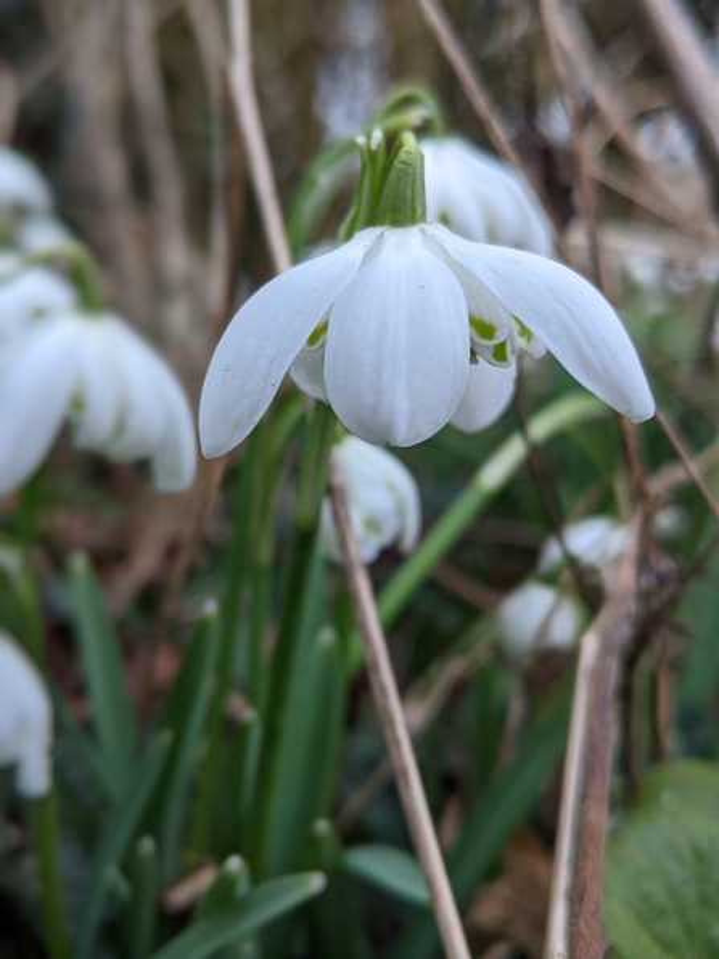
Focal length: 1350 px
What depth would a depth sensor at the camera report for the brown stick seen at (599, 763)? about 15.4 cm
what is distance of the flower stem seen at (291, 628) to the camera about 15.5 cm
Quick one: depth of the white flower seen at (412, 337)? about 12.2 cm
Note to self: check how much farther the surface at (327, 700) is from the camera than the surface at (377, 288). about 6.6 cm
